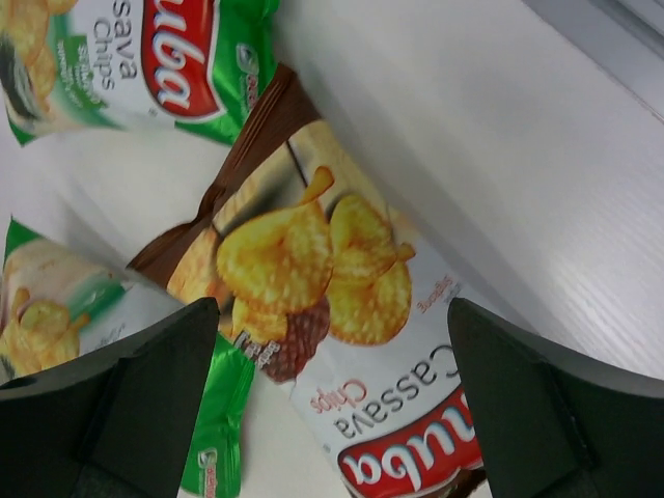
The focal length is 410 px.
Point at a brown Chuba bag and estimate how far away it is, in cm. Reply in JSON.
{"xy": [333, 291], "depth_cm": 21.6}
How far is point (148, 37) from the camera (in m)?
0.25
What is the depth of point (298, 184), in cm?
22.4
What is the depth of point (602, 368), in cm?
8.1
